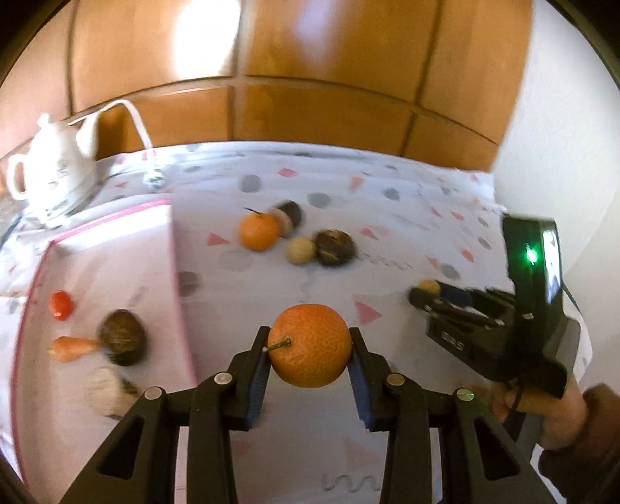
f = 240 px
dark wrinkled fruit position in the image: 334,247
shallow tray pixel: 142,271
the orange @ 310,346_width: 3.8 centimeters.
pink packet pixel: No pink packet visible.
